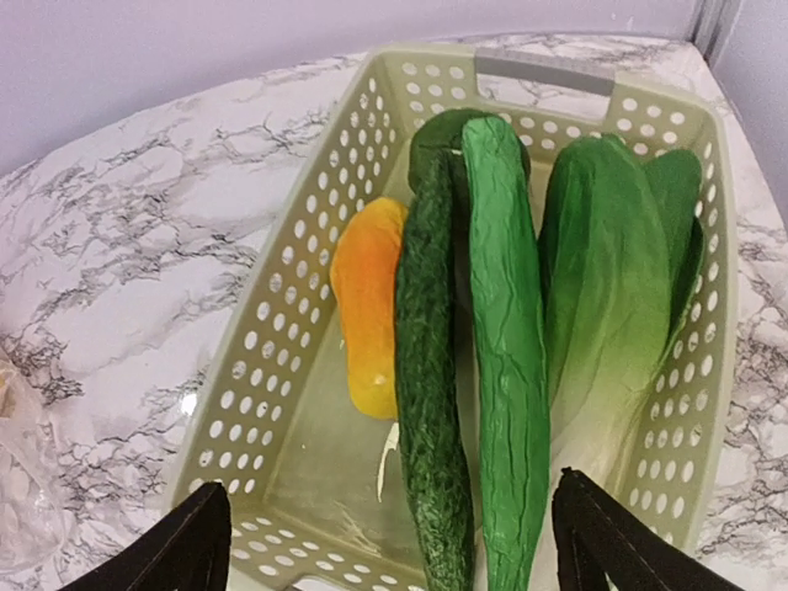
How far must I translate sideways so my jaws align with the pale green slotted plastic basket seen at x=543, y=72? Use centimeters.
Right 8.8 cm

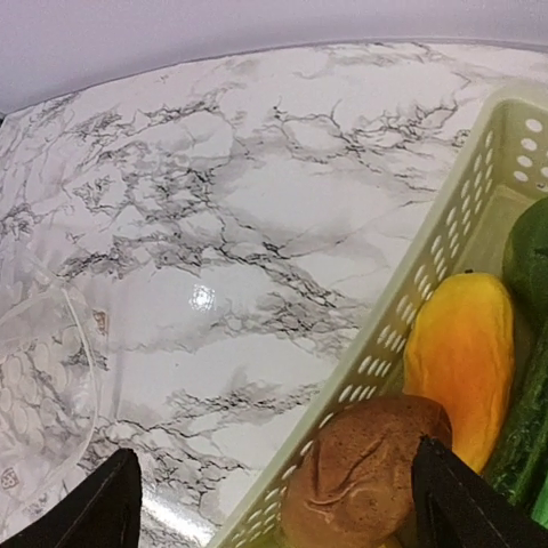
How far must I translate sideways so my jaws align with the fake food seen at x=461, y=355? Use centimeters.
Right 8.4 cm

